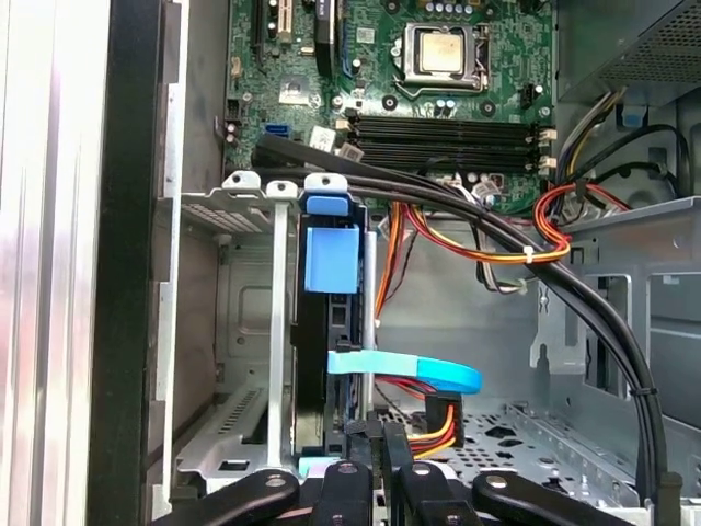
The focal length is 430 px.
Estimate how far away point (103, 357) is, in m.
0.153
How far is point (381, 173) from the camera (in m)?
0.253
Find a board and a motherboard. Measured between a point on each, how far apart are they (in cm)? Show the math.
Board: at (519, 37), depth ≈ 32.9 cm
Motherboard: at (398, 84), depth ≈ 32.2 cm
Gap across the image ≈ 10.3 cm
Depth gap = 32.9 - 32.2 = 0.7 cm
Distance = √(gap across the image² + depth gap²) = √(10.3² + 0.7²) = 10.3 cm
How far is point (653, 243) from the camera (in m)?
0.222
